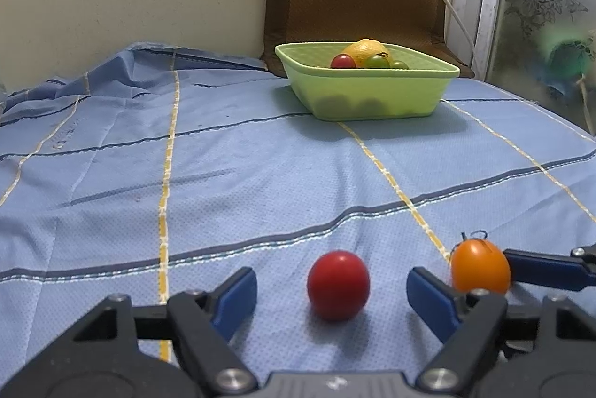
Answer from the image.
Would getting the green basket at (331, 93) to the red tomato at (339, 276) involve moving it closer to the camera or farther from the camera? Format: JSON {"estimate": "closer"}
Is the red tomato at (339, 276) too wide for gripper fingers that max out at 50 mm? Format: JSON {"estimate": false}
Would getting the orange tomato at (477, 261) to the green basket at (331, 93) involve moving it closer to the camera or farther from the camera? Format: JSON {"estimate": "farther"}
i want the blue cloth at (271, 187) where the green basket at (331, 93) is. how far left/right, up/down and forward/back in camera terms? Answer in millimetres. Count right and down and forward as positive. Format: JSON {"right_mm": 38, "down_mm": -83, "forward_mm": 74}
If the green basket at (331, 93) stays put, which way does the orange tomato at (477, 261) go to reach it, right or left? Format: JSON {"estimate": "left"}
Is the red tomato at (339, 276) found to the left or right of the orange tomato at (477, 261) in this wrist-cam image? Format: JSON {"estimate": "left"}
